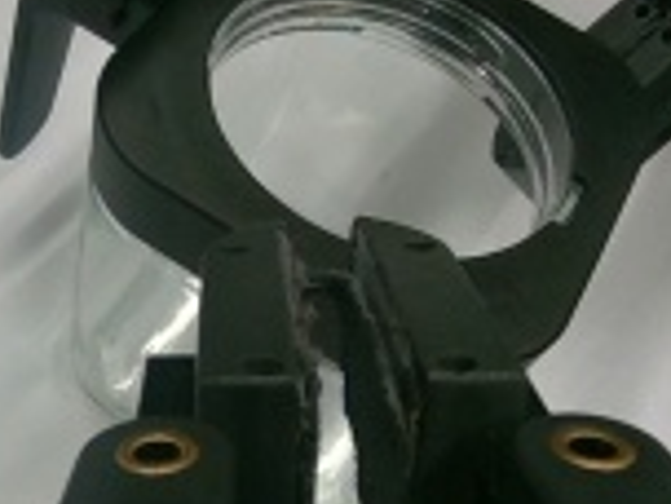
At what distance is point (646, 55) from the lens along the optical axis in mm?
192

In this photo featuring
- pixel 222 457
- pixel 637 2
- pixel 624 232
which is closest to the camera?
pixel 222 457

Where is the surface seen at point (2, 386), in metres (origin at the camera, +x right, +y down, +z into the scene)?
(-0.068, 0.027, 0.189)

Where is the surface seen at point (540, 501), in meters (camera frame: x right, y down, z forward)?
(0.015, 0.018, 0.069)

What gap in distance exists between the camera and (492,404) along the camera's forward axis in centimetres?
8.0

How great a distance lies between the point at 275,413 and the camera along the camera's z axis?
3.15 inches

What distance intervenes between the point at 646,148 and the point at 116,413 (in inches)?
4.31

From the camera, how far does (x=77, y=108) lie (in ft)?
0.771

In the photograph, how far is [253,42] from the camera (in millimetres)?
160

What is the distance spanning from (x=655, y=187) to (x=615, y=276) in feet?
0.123

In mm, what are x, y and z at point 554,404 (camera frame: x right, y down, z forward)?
(50, 36, 226)

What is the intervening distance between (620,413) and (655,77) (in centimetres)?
8.2

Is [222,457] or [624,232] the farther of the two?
[624,232]

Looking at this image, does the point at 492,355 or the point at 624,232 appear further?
the point at 624,232

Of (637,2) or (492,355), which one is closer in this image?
(492,355)

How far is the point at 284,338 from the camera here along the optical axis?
87 millimetres

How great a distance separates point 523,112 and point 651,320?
4.12 inches

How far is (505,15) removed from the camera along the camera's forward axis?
6.50 inches

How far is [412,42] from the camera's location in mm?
174

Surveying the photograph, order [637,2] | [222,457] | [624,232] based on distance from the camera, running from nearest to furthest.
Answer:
[222,457]
[637,2]
[624,232]

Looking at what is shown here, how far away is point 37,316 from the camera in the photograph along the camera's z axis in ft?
0.658

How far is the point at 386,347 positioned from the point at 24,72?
10.9 centimetres

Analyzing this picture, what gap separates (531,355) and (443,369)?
0.155ft
